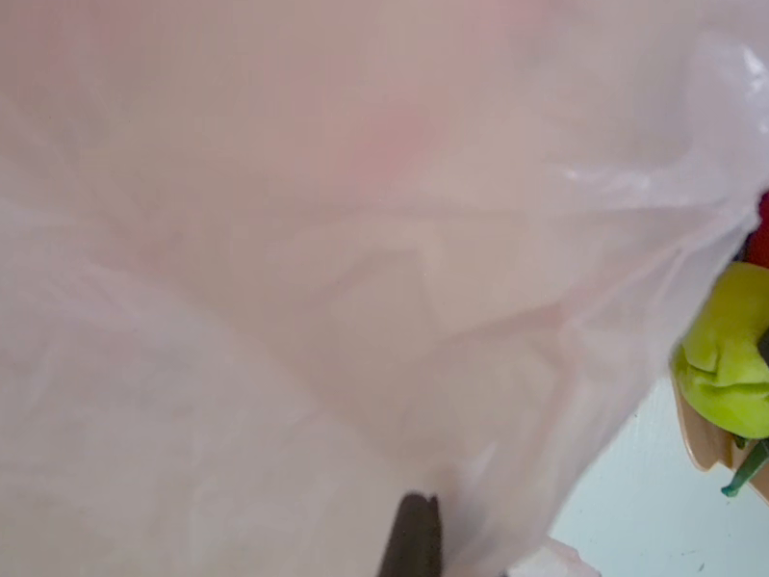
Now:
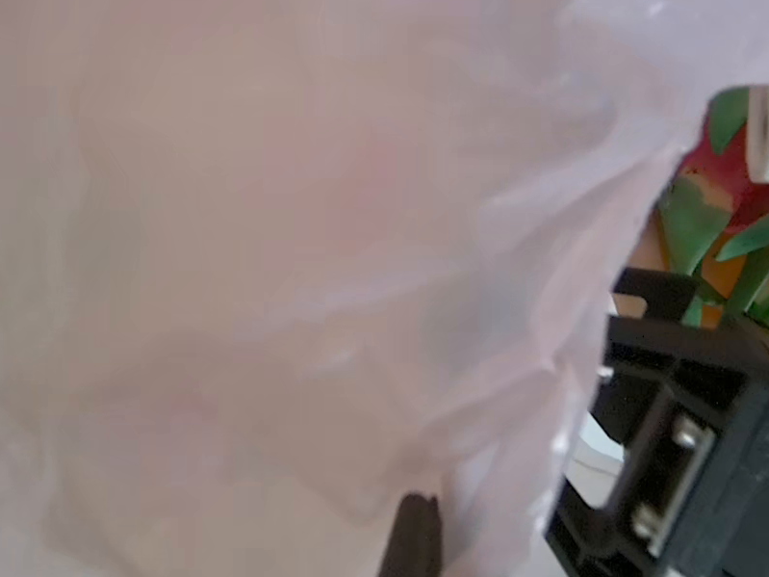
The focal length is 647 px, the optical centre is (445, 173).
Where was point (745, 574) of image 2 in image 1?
moved
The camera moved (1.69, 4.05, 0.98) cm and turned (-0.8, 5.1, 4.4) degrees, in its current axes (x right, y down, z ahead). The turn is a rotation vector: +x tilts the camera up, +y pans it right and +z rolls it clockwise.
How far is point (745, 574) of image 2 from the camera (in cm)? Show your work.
In image 1: it moved, so can't triangulate
Estimated depth ≈ 15.0 cm
